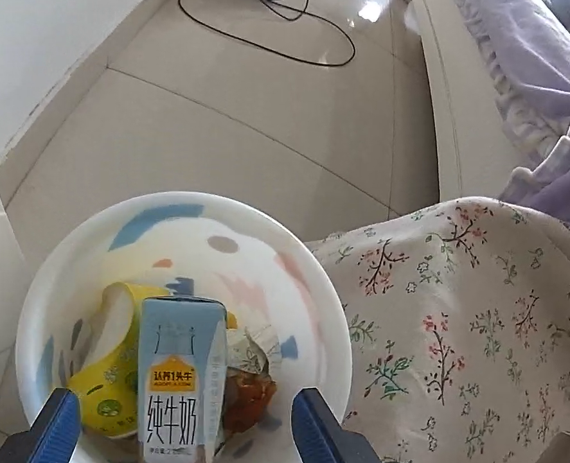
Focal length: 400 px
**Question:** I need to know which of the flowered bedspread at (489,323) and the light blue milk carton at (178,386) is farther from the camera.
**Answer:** flowered bedspread

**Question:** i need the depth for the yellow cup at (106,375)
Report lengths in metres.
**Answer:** 0.205

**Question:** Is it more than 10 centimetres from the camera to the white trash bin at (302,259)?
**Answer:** Yes.

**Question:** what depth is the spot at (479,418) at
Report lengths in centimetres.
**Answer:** 24.9

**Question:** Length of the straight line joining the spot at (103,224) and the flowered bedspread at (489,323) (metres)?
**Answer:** 0.292

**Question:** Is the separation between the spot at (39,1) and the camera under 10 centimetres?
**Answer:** No.

